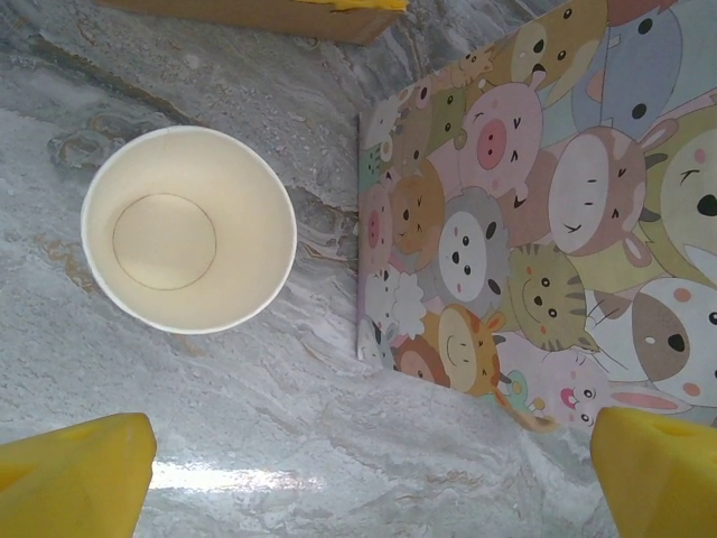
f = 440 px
Which is nearer in depth, the point at (173, 434) or the point at (671, 168)?
(a) the point at (671, 168)
(b) the point at (173, 434)

a

Which is nearer in depth, the point at (546, 277) or the cup at (188, 244)?
(a) the point at (546, 277)
(b) the cup at (188, 244)

a

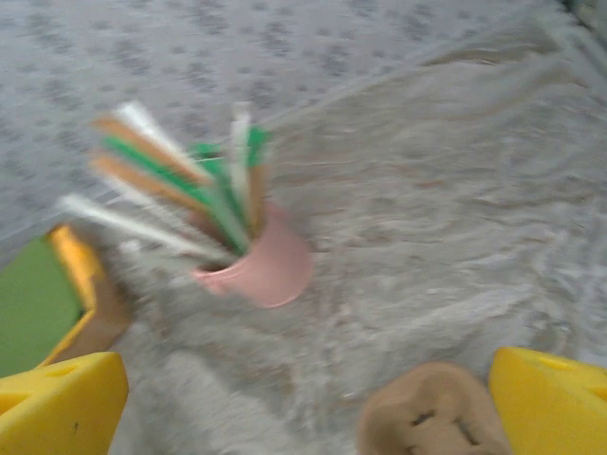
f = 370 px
Which is nearer in depth, the point at (277, 137) or the brown cardboard cup carrier at (432, 418)?
(a) the point at (277, 137)
(b) the brown cardboard cup carrier at (432, 418)

b

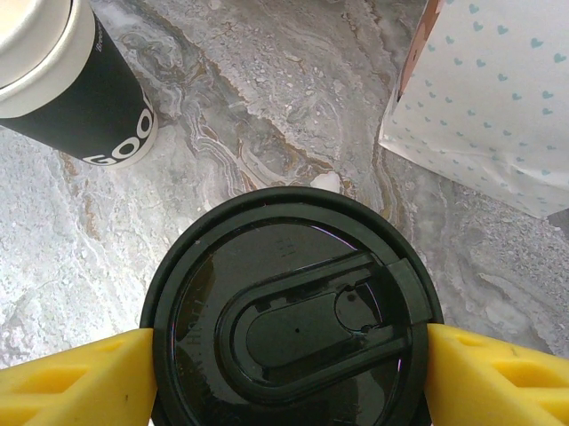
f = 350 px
Which is nearer in depth, the point at (484, 328) or the point at (409, 394)?
(a) the point at (484, 328)
(b) the point at (409, 394)

b

